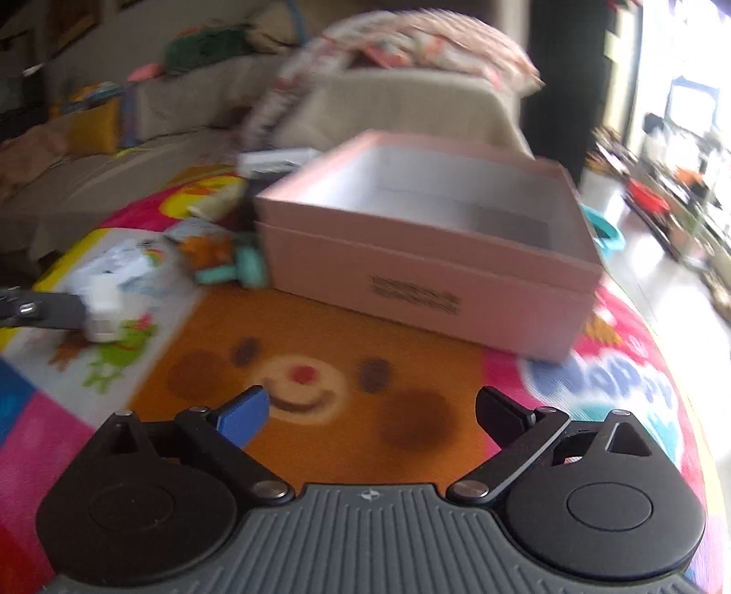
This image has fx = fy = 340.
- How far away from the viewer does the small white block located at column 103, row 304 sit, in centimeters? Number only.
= 17.4
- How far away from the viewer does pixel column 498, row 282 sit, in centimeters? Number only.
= 16.1
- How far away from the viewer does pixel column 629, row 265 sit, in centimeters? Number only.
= 127.0
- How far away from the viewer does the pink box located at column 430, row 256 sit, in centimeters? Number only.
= 16.8
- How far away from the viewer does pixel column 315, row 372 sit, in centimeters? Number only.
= 17.9
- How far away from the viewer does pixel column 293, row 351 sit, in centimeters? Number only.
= 18.9
